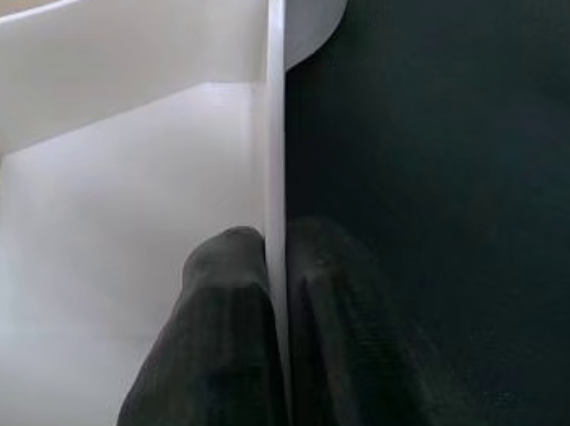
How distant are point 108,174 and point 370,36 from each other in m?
0.078

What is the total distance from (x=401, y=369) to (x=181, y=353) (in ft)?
0.069

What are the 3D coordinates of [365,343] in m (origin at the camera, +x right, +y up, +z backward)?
(0.007, -0.012, -0.064)

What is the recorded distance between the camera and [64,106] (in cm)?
14.4

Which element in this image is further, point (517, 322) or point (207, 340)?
point (517, 322)

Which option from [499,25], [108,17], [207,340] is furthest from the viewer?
[499,25]

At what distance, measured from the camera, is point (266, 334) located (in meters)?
0.068

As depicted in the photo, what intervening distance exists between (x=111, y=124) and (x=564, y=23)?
0.120 m

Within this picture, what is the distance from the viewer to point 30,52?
0.129 metres

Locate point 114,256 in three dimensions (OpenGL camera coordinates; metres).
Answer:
(-0.035, -0.009, -0.135)

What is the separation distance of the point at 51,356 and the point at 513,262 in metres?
0.098

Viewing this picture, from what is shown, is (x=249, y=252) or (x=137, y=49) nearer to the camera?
(x=249, y=252)

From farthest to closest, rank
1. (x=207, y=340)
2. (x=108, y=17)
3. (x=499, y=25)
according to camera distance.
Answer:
(x=499, y=25) → (x=108, y=17) → (x=207, y=340)

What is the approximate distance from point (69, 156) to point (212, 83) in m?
0.038

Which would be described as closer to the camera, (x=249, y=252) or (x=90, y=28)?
(x=249, y=252)

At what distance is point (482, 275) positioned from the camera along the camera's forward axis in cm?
14.5

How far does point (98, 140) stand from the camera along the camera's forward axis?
0.494 ft

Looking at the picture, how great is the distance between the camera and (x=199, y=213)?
0.142 metres

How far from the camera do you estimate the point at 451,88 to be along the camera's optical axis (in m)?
0.170

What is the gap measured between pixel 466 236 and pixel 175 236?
0.063 metres

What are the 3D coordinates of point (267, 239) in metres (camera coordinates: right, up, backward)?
(-0.002, -0.003, -0.086)

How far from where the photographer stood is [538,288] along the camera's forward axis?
5.68 inches

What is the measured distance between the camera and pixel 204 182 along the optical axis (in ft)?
0.481
